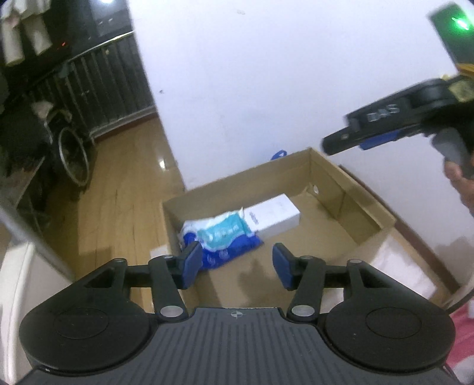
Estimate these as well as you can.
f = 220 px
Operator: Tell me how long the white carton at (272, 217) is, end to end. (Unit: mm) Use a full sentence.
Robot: The estimate for the length of the white carton at (272, 217) is 89 mm.
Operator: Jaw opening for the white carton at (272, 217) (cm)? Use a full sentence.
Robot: The span of the white carton at (272, 217) from edge to edge is 6.4 cm.
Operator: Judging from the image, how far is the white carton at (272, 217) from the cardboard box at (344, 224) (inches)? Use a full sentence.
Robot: The straight-line distance between the white carton at (272, 217) and the cardboard box at (344, 224) is 5.4 in.
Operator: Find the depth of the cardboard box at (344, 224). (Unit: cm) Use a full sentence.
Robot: Looking through the camera, the cardboard box at (344, 224) is about 38.3 cm away.
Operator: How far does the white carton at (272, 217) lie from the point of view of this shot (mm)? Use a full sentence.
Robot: The distance from the camera to the white carton at (272, 217) is 381 mm.
